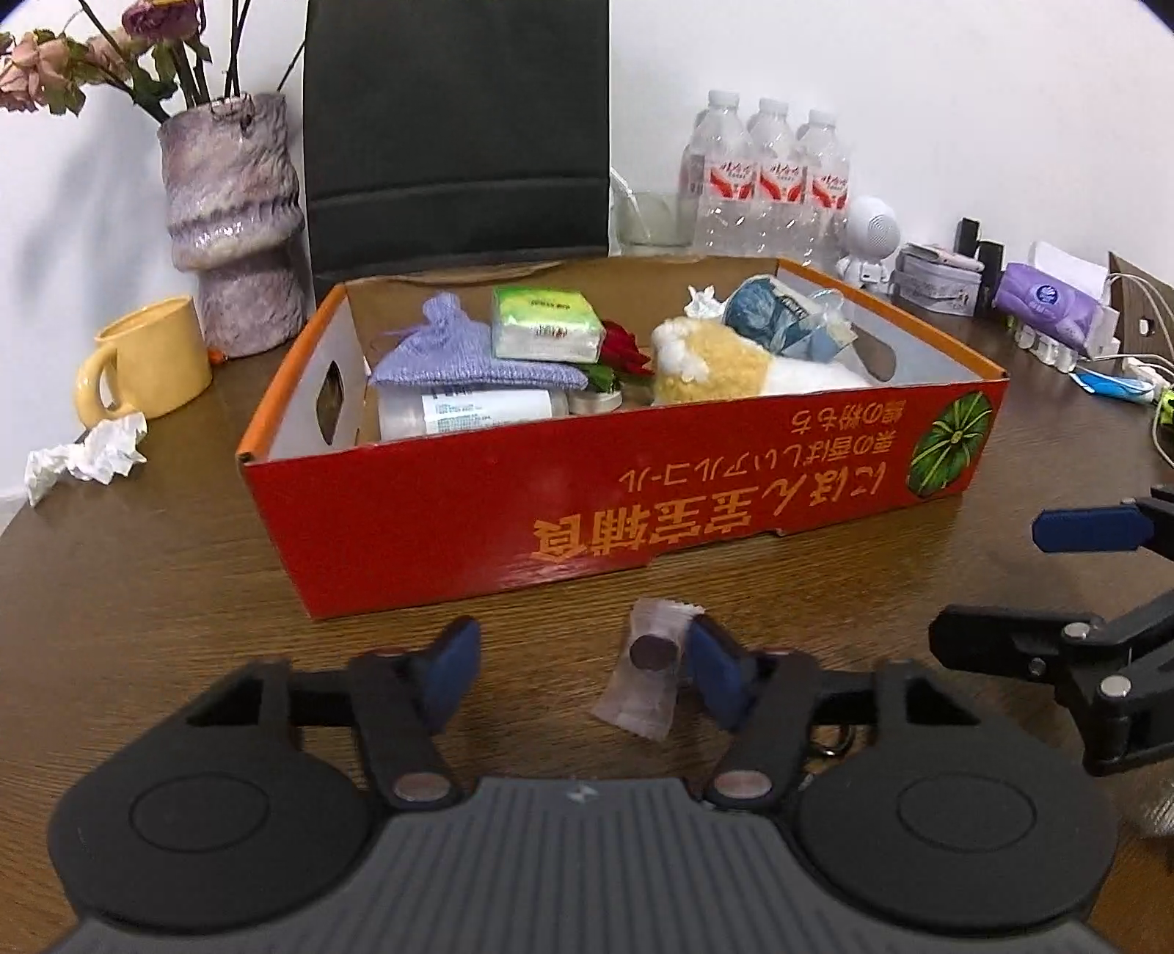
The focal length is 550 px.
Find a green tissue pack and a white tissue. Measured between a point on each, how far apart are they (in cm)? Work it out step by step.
Green tissue pack: pixel (536, 323), depth ≈ 23.9 cm
White tissue: pixel (116, 459), depth ≈ 25.7 cm
Gap in the image plane ≈ 28.5 cm
Depth gap = 25.7 - 23.9 = 1.8 cm
Distance = √(gap in the image plane² + depth gap²) = √(28.5² + 1.8²) = 28.6 cm
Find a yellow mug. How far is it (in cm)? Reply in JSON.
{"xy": [152, 356], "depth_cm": 30.8}
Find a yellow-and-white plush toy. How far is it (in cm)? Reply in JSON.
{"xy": [703, 359], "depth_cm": 23.5}
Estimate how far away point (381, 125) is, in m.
0.341
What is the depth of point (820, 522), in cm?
22.2
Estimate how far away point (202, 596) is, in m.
0.189
